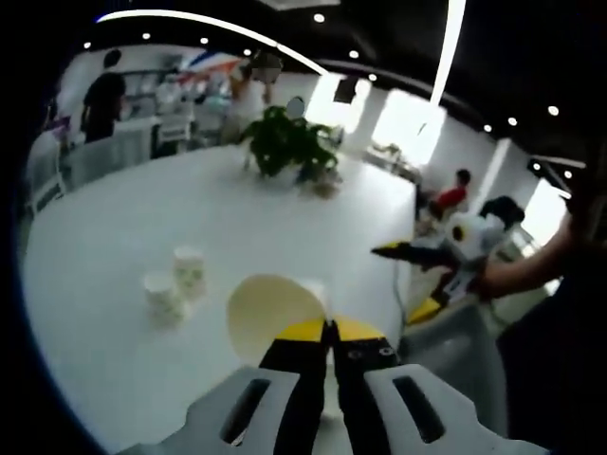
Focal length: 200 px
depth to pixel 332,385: 23.8 cm
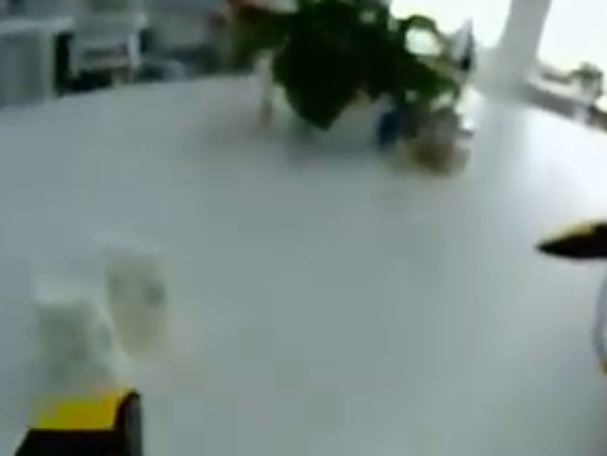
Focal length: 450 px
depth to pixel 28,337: 33.1 cm
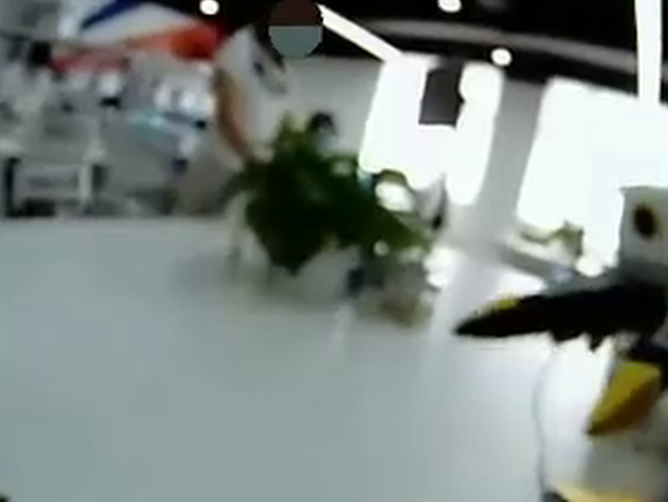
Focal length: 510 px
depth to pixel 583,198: 472.9 cm
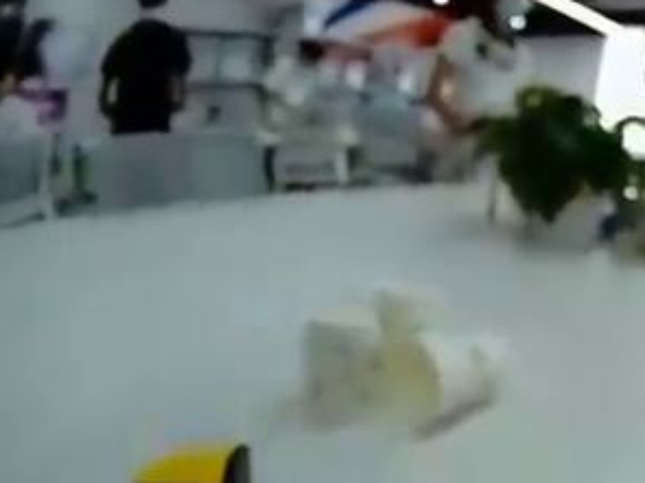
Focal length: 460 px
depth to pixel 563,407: 32.6 cm
